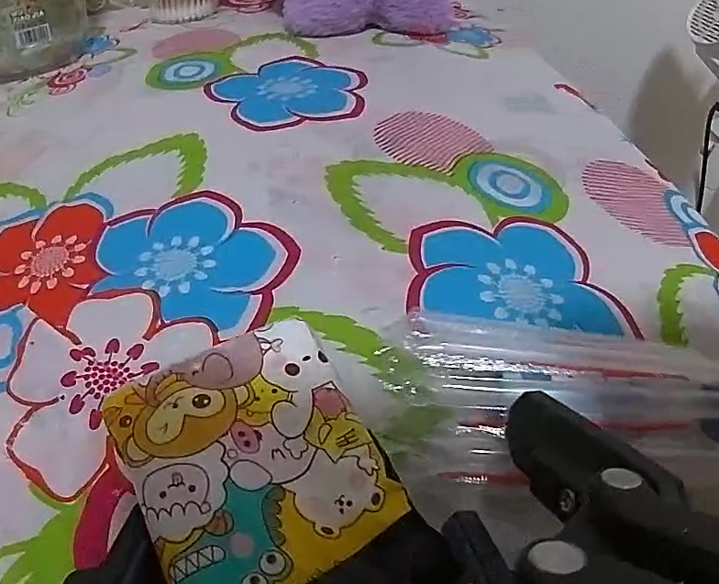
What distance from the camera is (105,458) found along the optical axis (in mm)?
128

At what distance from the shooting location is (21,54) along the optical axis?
302 millimetres

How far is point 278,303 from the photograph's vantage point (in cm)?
17.1

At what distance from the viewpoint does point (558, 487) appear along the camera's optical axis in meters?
0.09

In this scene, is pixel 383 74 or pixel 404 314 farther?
pixel 383 74

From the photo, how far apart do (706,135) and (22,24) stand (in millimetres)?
596

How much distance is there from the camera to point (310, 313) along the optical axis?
16.8 centimetres

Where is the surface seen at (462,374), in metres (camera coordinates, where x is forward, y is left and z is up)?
(0.148, -0.028, -0.022)

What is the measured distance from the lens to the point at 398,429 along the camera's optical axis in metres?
0.14

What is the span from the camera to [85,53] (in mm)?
338

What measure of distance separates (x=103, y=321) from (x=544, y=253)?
15.2 centimetres

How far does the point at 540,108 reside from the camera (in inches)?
11.49

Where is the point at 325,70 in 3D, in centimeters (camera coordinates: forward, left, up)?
(30.6, 1.7, 12.7)

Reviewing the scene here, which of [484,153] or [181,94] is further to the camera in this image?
[181,94]

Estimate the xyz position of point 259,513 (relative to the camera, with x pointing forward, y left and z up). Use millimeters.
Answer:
(97, 18, -40)

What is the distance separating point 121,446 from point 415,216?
13.7 cm

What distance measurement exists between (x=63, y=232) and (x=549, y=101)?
0.26 metres

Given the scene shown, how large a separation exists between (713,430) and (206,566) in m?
0.13

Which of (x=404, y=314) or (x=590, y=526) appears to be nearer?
(x=590, y=526)

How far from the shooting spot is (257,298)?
172 millimetres

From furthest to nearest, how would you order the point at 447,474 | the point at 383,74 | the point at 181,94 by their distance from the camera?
the point at 383,74, the point at 181,94, the point at 447,474

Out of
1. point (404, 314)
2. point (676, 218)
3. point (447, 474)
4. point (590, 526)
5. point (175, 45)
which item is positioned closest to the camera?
point (590, 526)
